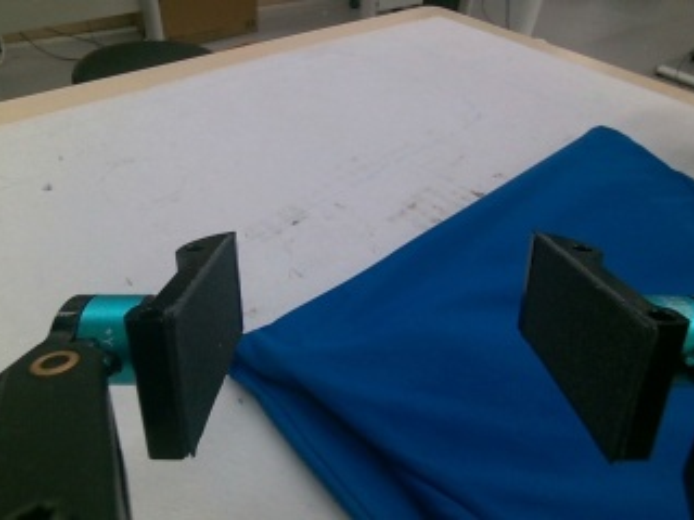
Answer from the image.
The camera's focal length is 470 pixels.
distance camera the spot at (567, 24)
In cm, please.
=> 288cm
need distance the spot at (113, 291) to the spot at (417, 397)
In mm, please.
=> 149mm
